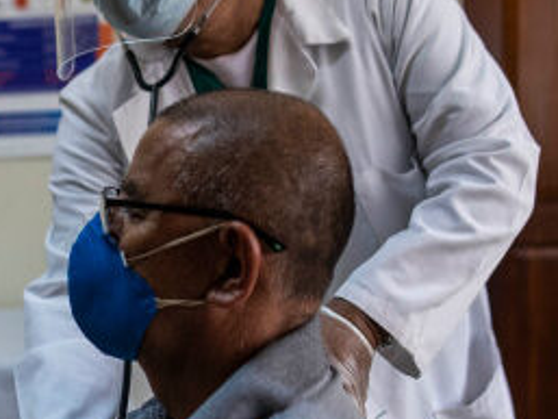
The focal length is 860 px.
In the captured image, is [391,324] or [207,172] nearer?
[207,172]

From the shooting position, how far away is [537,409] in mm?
2447

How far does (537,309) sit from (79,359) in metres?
1.61

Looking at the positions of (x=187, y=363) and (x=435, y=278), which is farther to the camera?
(x=435, y=278)

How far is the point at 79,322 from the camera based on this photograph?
0.87 metres

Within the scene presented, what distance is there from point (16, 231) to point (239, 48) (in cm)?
139

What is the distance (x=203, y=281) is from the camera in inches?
32.2

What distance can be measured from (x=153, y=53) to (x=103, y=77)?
0.11 m

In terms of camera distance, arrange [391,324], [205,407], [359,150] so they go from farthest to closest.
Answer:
[359,150], [391,324], [205,407]

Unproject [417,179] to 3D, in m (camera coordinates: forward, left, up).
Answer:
(1.22, -0.19, 0.04)

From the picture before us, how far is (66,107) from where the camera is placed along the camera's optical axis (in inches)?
51.7

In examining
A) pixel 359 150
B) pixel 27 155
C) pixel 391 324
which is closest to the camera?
pixel 391 324

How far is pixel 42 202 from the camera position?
2.42 metres

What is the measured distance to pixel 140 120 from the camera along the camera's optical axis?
1.23 m

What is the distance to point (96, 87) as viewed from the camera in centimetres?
130

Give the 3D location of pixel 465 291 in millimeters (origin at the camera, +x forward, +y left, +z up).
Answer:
(1069, -227, -101)

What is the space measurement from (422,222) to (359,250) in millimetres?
182

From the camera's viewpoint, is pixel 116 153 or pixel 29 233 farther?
pixel 29 233

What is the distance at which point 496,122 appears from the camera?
1131 mm

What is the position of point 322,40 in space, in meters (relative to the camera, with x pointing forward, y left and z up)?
(1.21, -0.06, 0.24)

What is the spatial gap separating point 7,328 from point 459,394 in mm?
1321

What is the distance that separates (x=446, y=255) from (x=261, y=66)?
397mm

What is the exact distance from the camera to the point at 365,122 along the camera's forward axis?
122 centimetres
